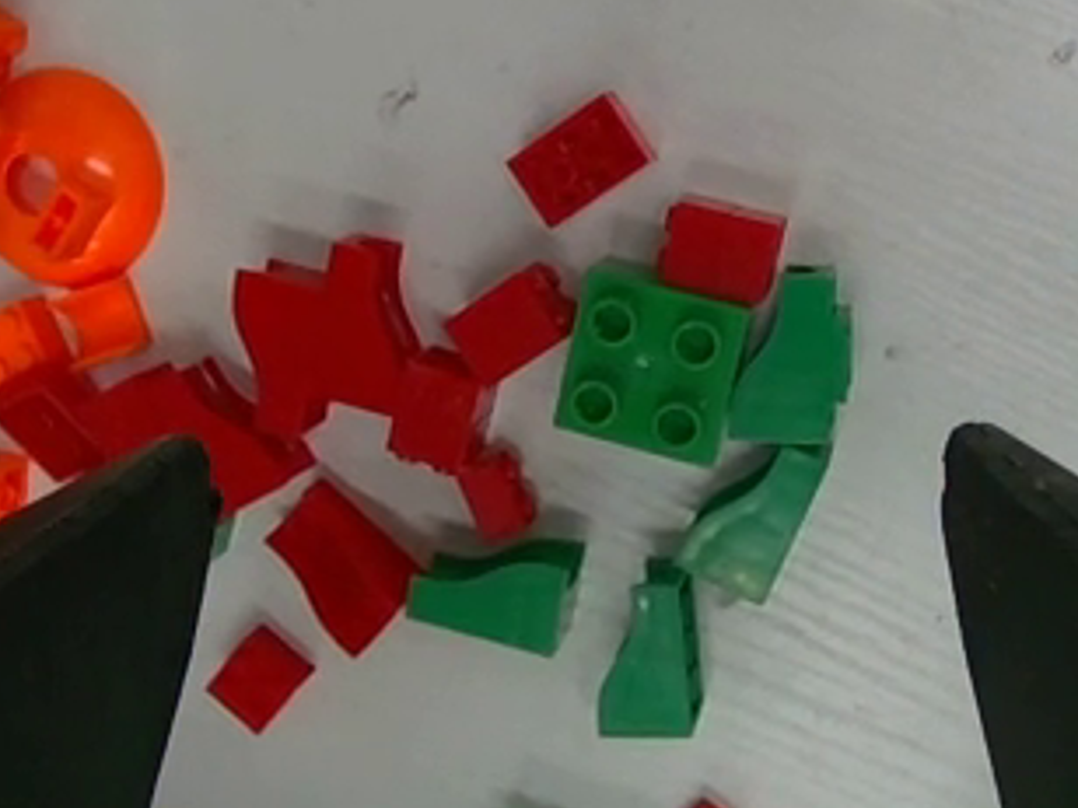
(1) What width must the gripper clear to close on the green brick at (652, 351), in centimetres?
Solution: 3.1 cm
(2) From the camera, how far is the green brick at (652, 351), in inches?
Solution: 10.1 in
